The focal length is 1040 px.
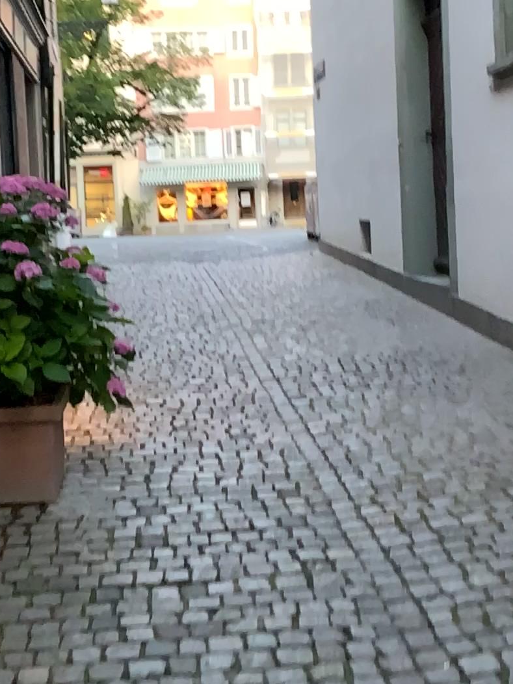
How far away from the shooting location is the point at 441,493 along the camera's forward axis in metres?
4.06

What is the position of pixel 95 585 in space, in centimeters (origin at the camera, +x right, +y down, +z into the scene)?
(-51, 76, 339)

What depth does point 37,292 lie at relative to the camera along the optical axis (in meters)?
4.09

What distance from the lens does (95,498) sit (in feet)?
13.7

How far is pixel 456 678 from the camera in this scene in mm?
2775

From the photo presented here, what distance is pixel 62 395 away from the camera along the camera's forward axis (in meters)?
4.30

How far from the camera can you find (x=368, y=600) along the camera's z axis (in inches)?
127

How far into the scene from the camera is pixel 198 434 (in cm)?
497

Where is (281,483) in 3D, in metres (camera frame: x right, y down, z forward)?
(0.10, 0.57, 4.27)

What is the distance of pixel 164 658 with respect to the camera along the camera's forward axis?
2922 millimetres

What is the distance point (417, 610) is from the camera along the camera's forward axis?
3157mm
